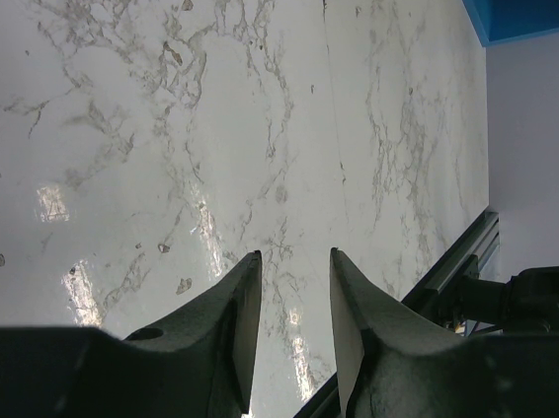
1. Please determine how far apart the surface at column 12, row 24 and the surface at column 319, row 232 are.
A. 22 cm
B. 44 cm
A
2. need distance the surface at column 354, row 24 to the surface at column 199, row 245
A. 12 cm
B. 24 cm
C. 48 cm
B
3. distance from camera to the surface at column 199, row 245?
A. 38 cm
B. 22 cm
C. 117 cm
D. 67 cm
B
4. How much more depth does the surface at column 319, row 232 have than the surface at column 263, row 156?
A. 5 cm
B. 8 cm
A
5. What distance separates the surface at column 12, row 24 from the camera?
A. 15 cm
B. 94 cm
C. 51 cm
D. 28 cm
A
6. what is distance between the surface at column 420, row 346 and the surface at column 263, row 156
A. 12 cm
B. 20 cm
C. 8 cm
B
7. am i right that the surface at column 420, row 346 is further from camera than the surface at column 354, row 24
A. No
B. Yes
A
